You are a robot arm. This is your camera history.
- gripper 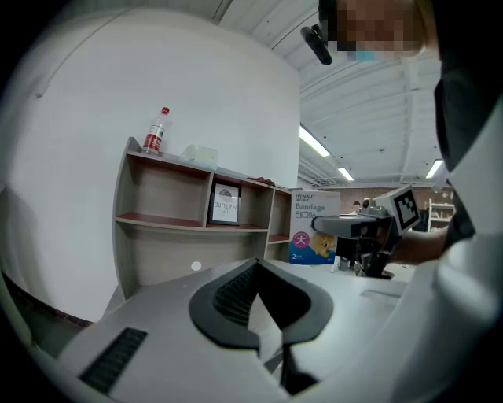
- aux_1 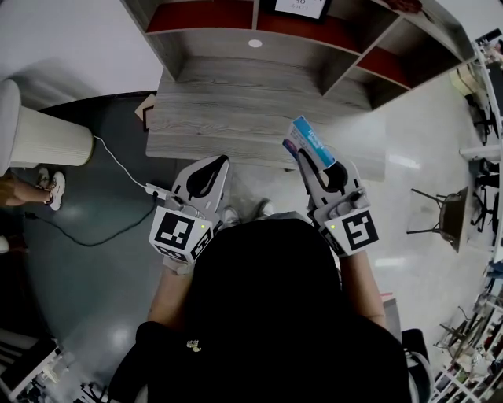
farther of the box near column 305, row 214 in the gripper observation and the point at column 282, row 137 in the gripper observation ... The point at column 282, row 137 in the gripper observation
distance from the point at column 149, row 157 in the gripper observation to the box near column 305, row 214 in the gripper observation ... 19 in
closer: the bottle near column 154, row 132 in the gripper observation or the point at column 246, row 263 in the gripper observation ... The point at column 246, row 263 in the gripper observation
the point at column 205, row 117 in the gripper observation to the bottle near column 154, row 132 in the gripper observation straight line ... 11 in
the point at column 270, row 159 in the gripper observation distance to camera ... 30 in
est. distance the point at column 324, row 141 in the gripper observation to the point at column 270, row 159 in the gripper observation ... 105 in
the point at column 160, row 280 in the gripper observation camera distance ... 16 in
